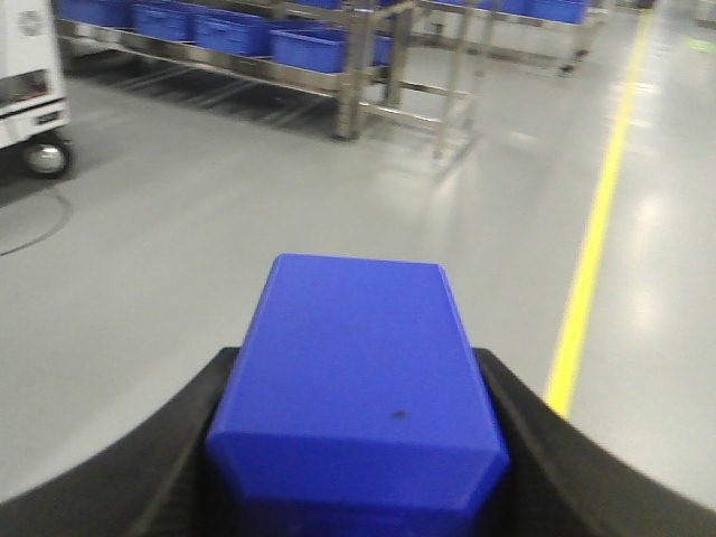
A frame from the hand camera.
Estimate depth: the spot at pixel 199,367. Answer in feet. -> 5 feet
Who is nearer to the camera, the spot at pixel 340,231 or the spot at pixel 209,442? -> the spot at pixel 209,442
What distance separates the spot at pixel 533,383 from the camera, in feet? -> 5 feet
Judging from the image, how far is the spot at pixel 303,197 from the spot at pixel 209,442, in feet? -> 8 feet
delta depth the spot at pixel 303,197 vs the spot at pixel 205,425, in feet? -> 8 feet
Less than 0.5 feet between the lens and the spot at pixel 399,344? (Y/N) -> Y
